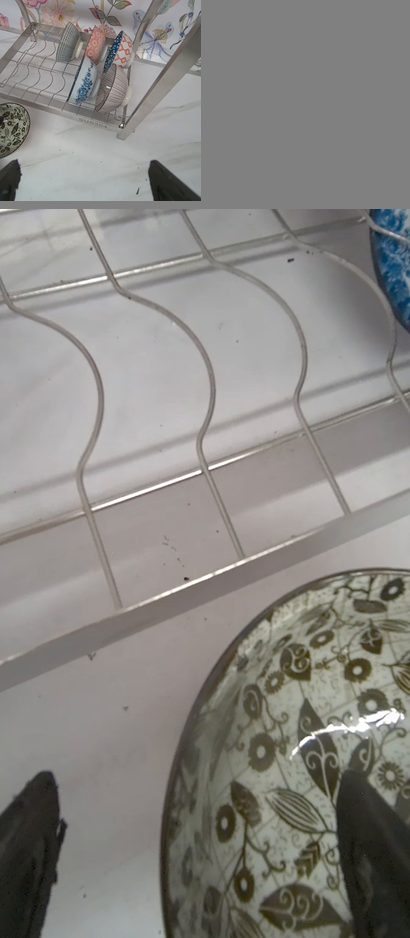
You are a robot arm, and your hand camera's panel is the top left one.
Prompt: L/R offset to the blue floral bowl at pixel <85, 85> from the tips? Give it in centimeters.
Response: 0.8 to the right

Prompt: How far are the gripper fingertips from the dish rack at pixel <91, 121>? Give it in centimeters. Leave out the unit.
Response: 20.1

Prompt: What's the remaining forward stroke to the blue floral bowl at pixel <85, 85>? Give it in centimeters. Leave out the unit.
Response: 19.1

